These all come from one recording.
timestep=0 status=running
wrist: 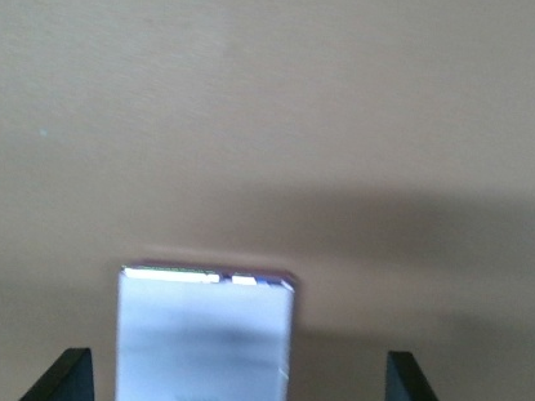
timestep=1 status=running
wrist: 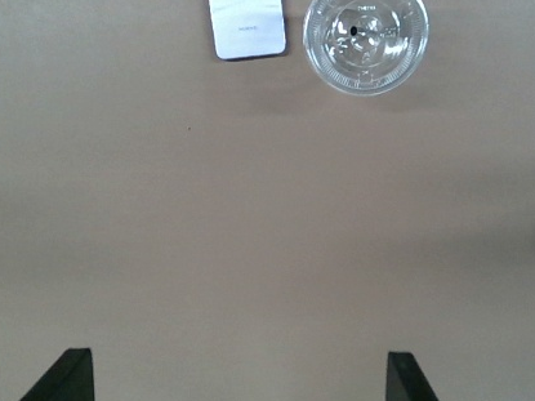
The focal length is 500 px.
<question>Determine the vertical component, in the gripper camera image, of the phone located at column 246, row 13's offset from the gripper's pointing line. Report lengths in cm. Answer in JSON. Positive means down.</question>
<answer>{"down_cm": -19.4}</answer>
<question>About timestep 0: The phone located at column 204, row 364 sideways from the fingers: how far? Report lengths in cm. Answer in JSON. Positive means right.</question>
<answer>{"right_cm": -2.1}</answer>
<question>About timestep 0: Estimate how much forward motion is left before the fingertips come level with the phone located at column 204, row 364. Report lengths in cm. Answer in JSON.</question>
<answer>{"result_cm": 5.0}</answer>
